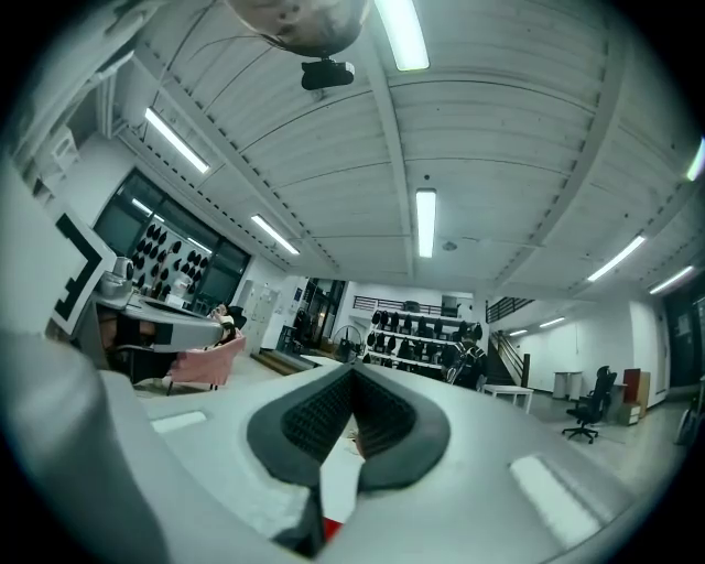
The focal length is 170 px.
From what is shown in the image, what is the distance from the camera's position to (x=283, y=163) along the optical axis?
1.70 m

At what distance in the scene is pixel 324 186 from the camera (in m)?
1.97

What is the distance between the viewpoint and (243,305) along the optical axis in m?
3.54

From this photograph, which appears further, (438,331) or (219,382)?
(438,331)

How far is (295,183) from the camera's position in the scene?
2.00m

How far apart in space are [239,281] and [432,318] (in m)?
4.61

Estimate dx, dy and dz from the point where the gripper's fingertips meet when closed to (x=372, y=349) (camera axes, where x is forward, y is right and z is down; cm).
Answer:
(283.7, 40.0, 117.2)

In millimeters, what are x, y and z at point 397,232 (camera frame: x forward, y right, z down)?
(2533, 721, -798)

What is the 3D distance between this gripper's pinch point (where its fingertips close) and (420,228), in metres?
1.97

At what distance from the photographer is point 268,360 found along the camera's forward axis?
3518mm

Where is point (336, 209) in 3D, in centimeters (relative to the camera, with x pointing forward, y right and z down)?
(237.0, -22.4, -109.9)

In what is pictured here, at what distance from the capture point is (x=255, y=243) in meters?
3.97

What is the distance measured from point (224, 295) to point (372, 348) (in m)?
3.79

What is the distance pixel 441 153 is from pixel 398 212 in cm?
95.1

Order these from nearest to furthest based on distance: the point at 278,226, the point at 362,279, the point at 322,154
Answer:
the point at 322,154
the point at 278,226
the point at 362,279

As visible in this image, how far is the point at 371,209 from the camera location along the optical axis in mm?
2193

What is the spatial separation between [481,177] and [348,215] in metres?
1.79

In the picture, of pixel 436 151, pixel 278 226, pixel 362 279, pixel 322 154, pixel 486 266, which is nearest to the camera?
pixel 436 151

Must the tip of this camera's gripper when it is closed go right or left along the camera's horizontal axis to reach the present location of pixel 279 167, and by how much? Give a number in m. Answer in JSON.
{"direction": "left", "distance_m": 0.911}

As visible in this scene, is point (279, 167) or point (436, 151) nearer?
point (436, 151)

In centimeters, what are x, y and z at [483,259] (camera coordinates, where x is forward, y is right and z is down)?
(247.2, 230.5, -42.0)

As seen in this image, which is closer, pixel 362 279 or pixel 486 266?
pixel 486 266

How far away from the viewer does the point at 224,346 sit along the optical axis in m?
1.33

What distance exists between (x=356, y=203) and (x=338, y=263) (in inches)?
86.87

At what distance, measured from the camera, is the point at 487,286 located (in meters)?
2.93

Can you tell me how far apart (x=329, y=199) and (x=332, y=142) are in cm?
85.6

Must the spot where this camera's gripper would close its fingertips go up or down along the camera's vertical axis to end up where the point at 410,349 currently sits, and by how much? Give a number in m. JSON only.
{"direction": "down", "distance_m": 1.096}
